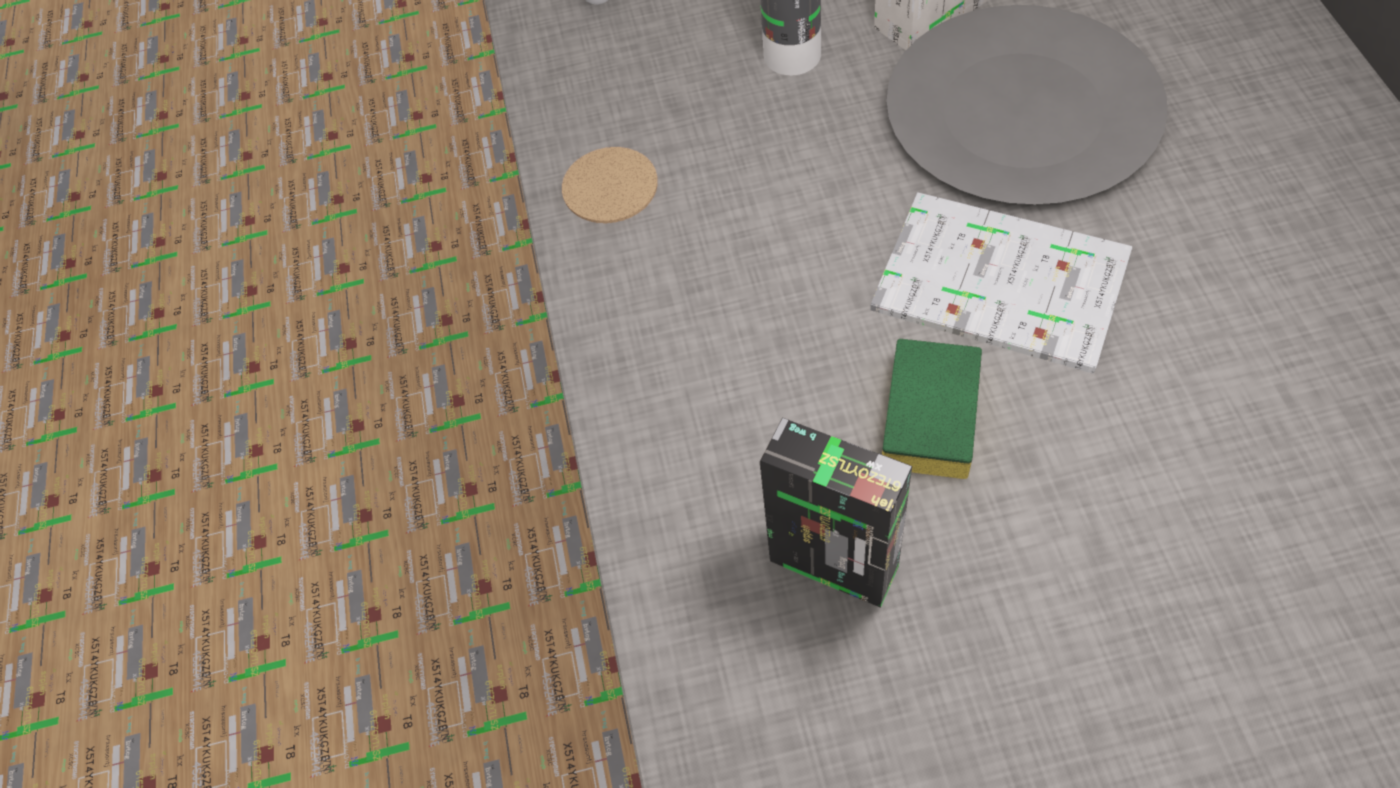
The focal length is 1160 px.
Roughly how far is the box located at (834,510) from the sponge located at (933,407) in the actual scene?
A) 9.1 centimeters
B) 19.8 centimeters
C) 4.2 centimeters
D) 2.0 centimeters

B

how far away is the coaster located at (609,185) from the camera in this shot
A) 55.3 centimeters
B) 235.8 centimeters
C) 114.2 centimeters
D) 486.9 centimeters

C

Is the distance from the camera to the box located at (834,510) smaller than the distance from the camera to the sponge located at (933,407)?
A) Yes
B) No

A

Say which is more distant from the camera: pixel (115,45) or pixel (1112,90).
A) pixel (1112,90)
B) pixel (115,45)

B

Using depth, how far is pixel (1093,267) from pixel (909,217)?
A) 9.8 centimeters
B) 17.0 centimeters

B

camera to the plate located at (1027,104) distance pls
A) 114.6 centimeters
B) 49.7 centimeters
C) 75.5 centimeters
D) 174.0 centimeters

A

